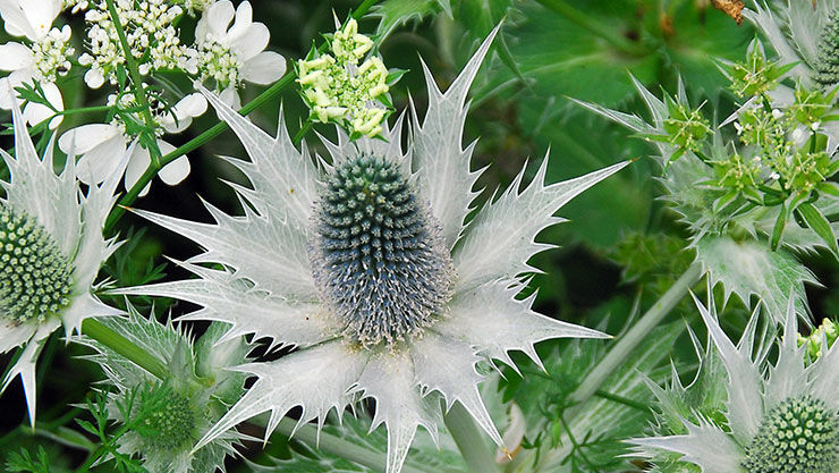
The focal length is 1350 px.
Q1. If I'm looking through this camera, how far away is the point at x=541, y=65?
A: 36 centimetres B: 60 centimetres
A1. A: 36 centimetres

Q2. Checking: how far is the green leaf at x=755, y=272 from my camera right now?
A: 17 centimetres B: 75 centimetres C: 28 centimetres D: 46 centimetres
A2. C: 28 centimetres

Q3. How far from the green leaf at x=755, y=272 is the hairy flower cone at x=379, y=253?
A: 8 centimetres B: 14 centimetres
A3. A: 8 centimetres

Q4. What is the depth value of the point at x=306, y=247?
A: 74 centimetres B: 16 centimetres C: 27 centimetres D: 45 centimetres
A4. C: 27 centimetres

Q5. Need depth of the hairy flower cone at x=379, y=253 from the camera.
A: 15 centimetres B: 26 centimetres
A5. B: 26 centimetres

